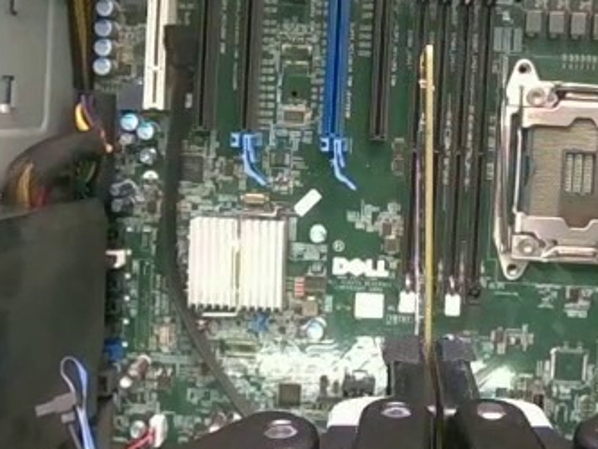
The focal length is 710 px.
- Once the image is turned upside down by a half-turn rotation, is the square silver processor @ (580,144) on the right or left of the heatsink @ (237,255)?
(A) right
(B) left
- B
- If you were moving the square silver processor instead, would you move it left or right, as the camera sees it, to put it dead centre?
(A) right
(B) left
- B
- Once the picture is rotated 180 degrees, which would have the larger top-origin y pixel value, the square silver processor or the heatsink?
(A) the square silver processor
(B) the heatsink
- A
